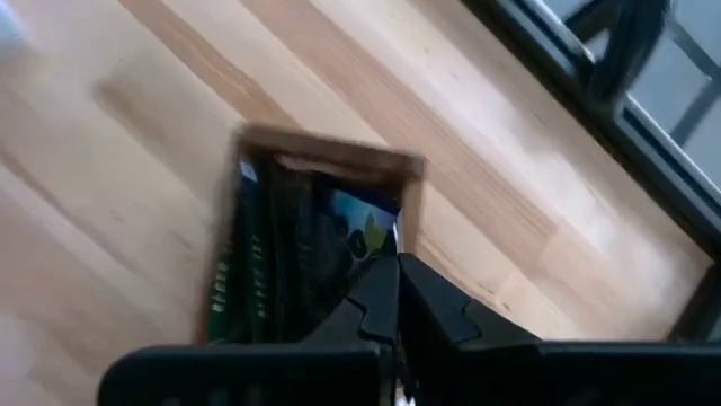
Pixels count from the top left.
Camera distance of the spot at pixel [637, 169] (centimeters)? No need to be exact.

approximately 22 centimeters

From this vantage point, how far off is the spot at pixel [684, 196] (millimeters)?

approximately 214 millimeters

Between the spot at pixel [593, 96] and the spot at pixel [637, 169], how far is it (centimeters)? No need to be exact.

approximately 6 centimeters

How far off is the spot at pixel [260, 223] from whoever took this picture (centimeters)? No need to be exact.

approximately 18 centimeters

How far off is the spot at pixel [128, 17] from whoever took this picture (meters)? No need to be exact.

approximately 0.18 meters

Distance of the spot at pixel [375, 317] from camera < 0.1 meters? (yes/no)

yes

